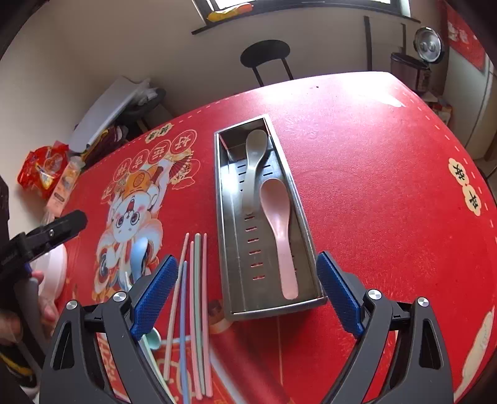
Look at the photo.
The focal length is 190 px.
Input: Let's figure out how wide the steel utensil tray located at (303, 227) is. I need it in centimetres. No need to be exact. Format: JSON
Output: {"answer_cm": 10}
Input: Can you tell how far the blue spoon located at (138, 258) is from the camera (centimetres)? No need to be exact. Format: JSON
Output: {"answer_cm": 26}
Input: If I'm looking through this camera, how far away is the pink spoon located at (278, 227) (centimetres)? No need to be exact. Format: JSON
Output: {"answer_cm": 22}
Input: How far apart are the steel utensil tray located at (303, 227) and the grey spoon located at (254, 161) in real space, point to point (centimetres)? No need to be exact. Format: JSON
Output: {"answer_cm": 14}
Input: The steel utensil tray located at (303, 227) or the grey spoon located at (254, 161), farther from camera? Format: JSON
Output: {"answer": "grey spoon"}
